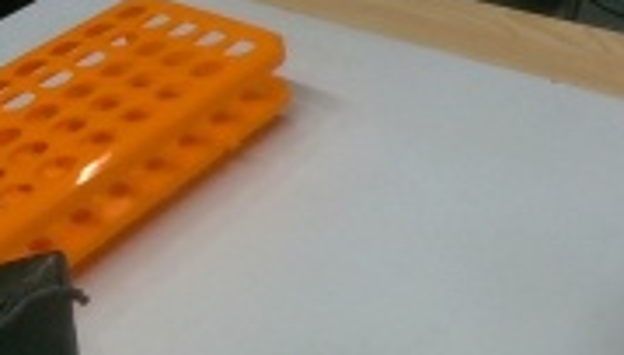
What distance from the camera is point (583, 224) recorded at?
12.52 inches

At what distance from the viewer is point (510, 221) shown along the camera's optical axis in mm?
328

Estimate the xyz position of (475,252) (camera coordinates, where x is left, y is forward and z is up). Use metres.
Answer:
(-0.070, 0.316, -0.032)

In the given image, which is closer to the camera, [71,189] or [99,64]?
[71,189]

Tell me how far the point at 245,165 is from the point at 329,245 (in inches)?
3.13

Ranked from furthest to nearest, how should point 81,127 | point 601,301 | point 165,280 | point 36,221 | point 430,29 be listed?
point 430,29, point 81,127, point 165,280, point 36,221, point 601,301

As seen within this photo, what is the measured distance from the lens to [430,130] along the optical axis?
0.39 metres

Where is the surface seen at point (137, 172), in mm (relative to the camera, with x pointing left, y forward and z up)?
(81, 366, 2)

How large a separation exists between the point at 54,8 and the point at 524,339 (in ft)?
1.50

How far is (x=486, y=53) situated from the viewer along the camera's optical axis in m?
0.48

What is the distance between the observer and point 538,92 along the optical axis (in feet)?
1.31

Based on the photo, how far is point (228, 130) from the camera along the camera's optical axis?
38.7 cm

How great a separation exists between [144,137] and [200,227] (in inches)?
1.96

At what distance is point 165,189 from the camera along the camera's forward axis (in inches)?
14.30

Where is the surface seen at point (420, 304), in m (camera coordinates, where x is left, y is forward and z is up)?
(-0.044, 0.300, -0.051)

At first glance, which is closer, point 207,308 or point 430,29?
point 207,308

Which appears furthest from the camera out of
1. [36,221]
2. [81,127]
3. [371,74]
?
[371,74]

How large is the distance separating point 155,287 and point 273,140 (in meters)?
0.11

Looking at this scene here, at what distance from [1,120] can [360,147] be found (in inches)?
6.82

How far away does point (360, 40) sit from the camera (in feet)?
1.57

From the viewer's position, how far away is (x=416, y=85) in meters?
0.43

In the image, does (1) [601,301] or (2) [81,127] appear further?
(2) [81,127]

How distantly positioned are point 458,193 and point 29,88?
0.22m
